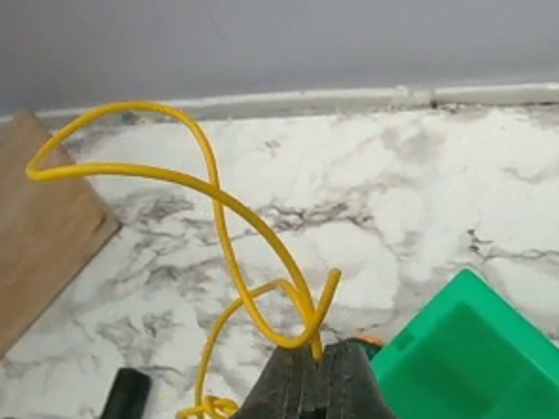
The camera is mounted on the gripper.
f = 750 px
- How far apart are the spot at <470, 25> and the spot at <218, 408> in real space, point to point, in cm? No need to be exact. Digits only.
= 24
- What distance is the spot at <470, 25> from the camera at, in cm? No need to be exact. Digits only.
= 40
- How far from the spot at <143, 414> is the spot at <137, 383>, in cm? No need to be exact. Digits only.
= 2
